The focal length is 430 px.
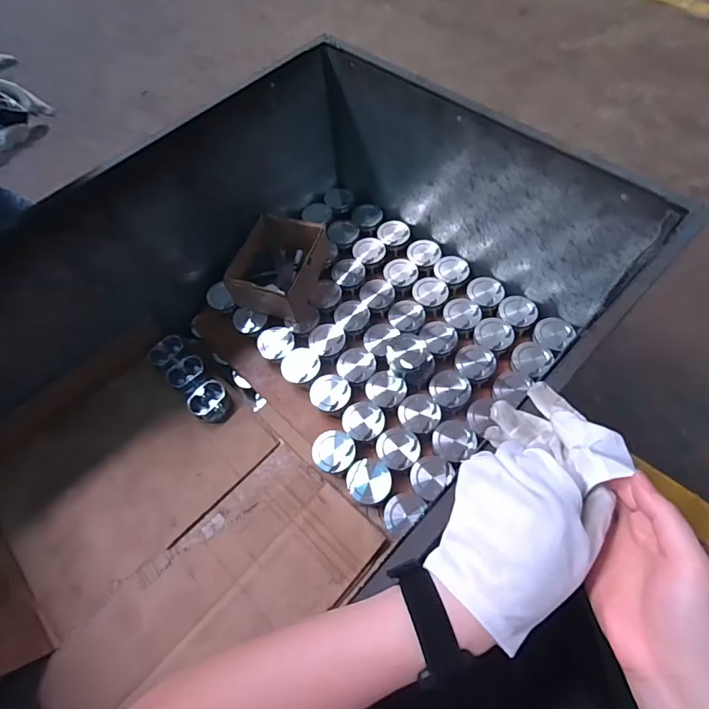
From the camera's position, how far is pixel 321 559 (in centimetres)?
72.2

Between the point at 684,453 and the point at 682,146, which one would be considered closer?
the point at 684,453

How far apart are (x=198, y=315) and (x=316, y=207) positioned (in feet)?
1.24

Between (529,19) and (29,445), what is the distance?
2.58m

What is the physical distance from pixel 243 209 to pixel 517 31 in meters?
1.67

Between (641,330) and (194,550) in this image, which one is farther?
(641,330)

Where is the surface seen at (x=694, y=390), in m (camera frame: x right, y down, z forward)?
(0.893, 0.095, 1.138)

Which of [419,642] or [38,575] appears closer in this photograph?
[419,642]

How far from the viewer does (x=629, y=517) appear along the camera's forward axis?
31.0 cm

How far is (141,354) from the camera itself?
893 mm

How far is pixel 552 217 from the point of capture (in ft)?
2.34

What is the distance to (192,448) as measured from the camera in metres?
0.85

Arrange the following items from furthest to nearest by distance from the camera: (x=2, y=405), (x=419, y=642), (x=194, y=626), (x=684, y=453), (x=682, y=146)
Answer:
(x=682, y=146) → (x=684, y=453) → (x=2, y=405) → (x=194, y=626) → (x=419, y=642)

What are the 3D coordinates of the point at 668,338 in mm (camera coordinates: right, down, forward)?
(854, -44, 1178)

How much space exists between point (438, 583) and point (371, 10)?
2502 millimetres

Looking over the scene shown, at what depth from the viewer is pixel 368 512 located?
754 mm

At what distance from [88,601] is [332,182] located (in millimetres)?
993

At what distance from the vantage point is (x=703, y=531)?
3.308ft

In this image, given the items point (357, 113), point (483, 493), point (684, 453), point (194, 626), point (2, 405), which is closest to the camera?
point (483, 493)

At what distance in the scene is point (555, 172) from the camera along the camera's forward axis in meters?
0.66

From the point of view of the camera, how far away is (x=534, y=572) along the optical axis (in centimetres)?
26.8

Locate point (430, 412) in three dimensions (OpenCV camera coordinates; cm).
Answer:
(13.9, 10.7, 79.2)

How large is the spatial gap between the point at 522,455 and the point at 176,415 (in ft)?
2.48
